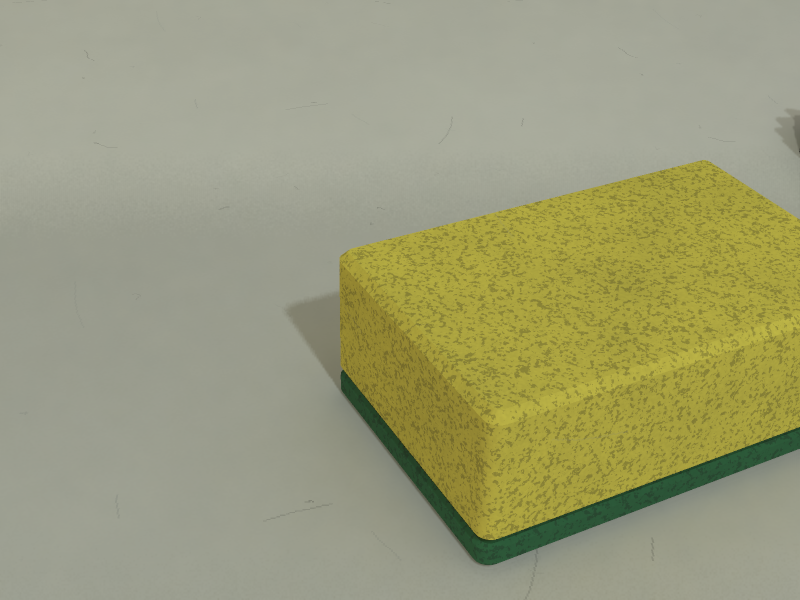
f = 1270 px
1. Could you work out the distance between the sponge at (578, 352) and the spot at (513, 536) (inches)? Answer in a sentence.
It's about 1.6 inches.
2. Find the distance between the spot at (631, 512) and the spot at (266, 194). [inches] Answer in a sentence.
My estimate is 6.5 inches.
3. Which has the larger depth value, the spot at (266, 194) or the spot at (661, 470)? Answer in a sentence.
That would be the spot at (266, 194).
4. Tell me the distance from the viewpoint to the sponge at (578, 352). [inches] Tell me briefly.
Depth: 9.9 inches.
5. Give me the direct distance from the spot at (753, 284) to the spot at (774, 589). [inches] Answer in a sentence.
That's roughly 2.5 inches.
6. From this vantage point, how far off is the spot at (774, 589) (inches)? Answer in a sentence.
It's roughly 9.9 inches from the lens.
